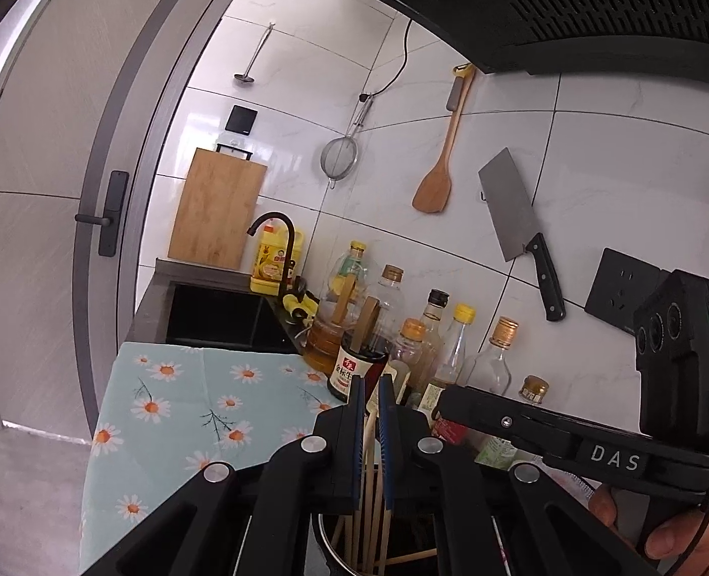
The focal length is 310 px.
Any idea how far the surface at (169, 284) is from the surface at (383, 52)?
a. 252 millimetres b. 1107 millimetres c. 528 millimetres d. 120 millimetres
b.
Any idea how far the surface at (472, 102) is from the surface at (256, 420)?
a. 384 millimetres b. 109 millimetres c. 204 millimetres d. 721 millimetres
d.
Any idea how far the surface at (144, 357) is from the surface at (203, 179)?
a. 625 millimetres b. 1263 millimetres
a.
Estimate the distance from the camera to the surface at (238, 279).
a. 1014 millimetres b. 6581 millimetres c. 1891 millimetres d. 3527 millimetres
a.
